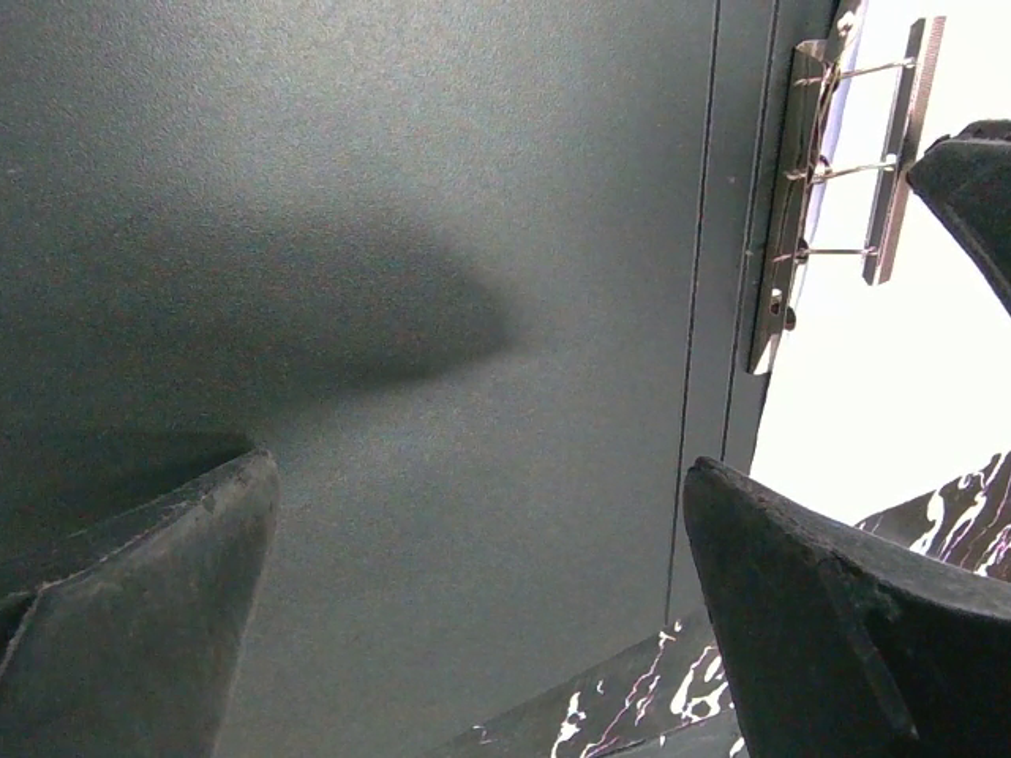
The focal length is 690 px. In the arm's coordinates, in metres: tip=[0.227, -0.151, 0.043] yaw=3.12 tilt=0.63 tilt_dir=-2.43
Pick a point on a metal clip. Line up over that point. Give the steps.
Metal clip: at (820, 56)
Going straight down, the gripper lands at: (427, 412)
Offset right in the picture ≈ 0.113 m
Offset up in the picture ≈ 0.080 m
Picture right, in the arm's axes = (cos(yaw), sin(yaw)) = (cos(3.12), sin(3.12)) = (-1.000, 0.022)
Picture up, in the arm's axes = (-sin(yaw), cos(yaw)) = (-0.022, -1.000)
Move = offset right * picture right + offset up * picture up = 0.113 * (-1.000, 0.022) + 0.080 * (-0.022, -1.000) = (-0.115, -0.078) m
Goal = tip + move = (0.227, -0.151) + (-0.115, -0.078) = (0.112, -0.229) m
Distance to move = sqrt((-0.115)^2 + (-0.078)^2) = 0.139 m
Lined up to begin with (within 0.02 m)? 0.139 >= 0.02, so no
